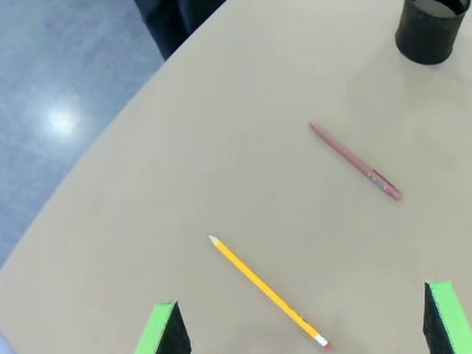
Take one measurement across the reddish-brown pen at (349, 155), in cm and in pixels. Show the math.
Actual span ~ 14.1 cm
Endpoints: (311, 124), (401, 198)
Span in the image = sqrt((401 - 311)**2 + (198 - 124)**2) = 117 px
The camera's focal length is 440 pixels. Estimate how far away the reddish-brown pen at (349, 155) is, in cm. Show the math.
Distance from the camera = focal length * actual span / span in the image = 440 * 14.1 / 117 = 53.0 cm
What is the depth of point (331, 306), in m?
0.466
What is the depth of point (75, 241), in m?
0.504
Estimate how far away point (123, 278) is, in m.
0.487
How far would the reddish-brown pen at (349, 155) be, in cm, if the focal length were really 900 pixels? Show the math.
Distance from the camera = focal length * actual span / span in the image = 900 * 14.1 / 117 = 108.5 cm
